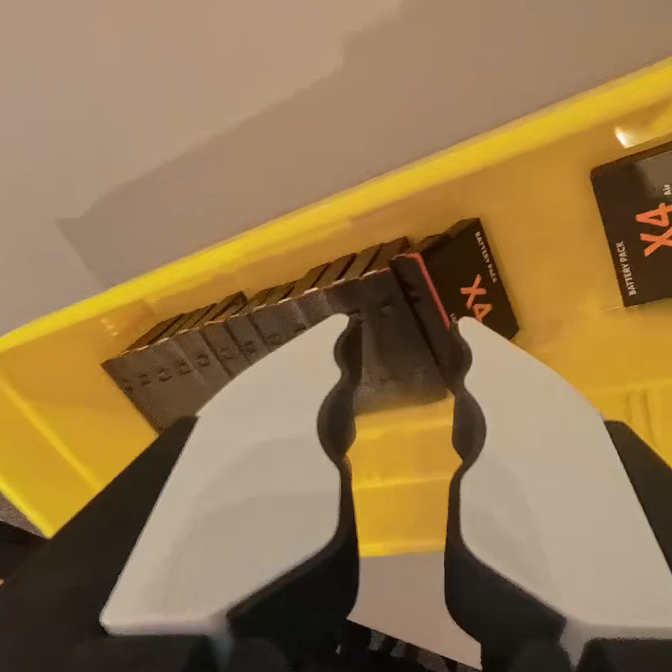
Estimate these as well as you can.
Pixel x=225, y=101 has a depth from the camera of 0.22 metres.
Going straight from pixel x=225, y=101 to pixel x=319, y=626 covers 0.20 metres.
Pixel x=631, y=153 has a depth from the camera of 0.17 metres.
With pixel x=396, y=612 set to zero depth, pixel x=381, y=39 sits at -0.18 metres.
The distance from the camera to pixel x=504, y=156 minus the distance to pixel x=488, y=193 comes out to -0.10 metres.
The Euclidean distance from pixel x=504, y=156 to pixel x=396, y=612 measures 0.35 metres.
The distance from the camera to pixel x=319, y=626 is 0.07 metres.
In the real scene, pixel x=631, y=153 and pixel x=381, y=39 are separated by 0.09 metres, point to point.
